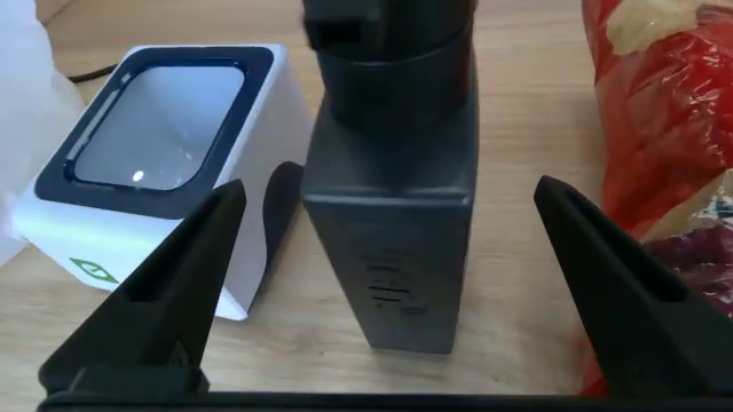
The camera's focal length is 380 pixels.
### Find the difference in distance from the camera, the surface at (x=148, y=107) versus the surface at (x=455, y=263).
approx. 79 millimeters

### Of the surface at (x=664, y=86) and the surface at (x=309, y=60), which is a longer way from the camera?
the surface at (x=309, y=60)

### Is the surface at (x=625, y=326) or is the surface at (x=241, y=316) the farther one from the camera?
the surface at (x=241, y=316)

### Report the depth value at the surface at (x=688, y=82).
approx. 126 millimeters

